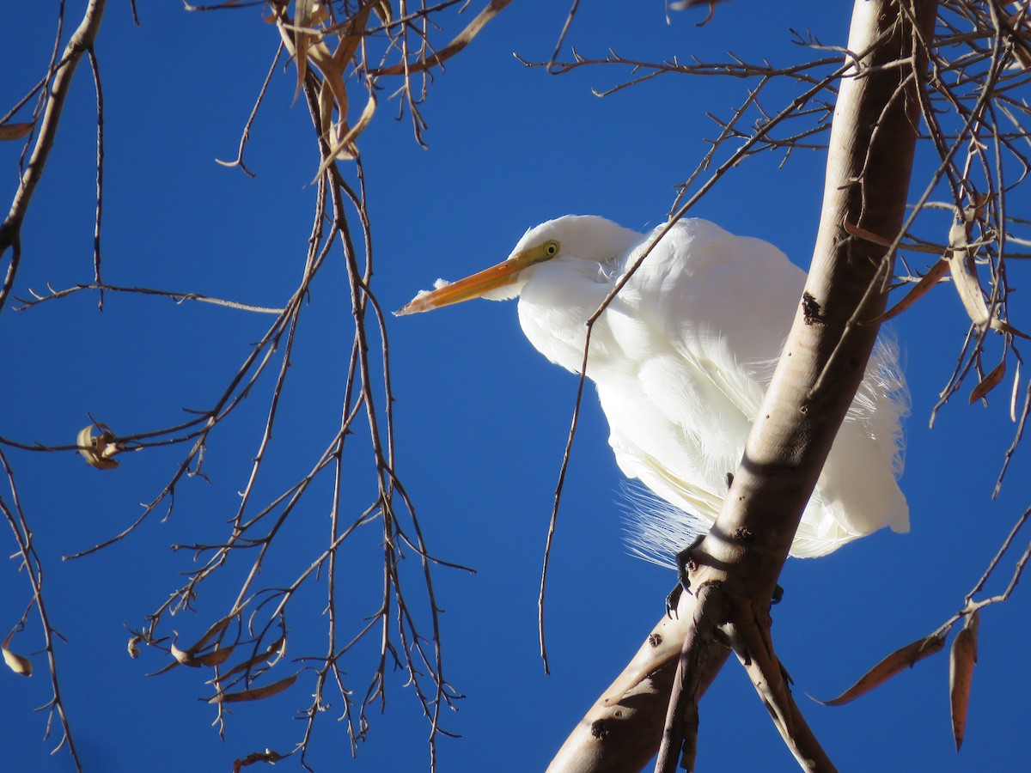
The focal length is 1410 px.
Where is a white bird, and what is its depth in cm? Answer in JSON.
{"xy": [690, 368], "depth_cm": 113.7}
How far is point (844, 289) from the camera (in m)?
0.706
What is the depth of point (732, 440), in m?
1.151
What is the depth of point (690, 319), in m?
1.093
